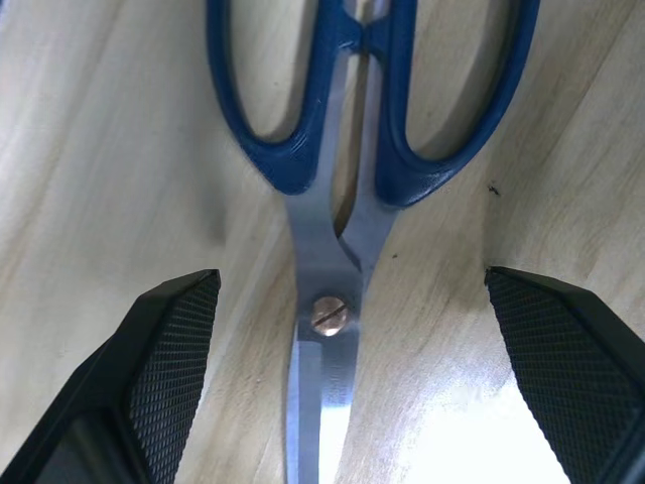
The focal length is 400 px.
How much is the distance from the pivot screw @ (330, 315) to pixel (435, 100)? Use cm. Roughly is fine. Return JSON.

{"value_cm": 6}

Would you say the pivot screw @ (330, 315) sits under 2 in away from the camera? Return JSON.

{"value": false}

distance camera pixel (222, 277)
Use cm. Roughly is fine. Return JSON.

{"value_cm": 12}

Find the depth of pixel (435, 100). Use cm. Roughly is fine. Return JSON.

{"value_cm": 10}

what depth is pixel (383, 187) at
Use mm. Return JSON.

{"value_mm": 98}

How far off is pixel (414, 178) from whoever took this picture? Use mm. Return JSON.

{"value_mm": 96}

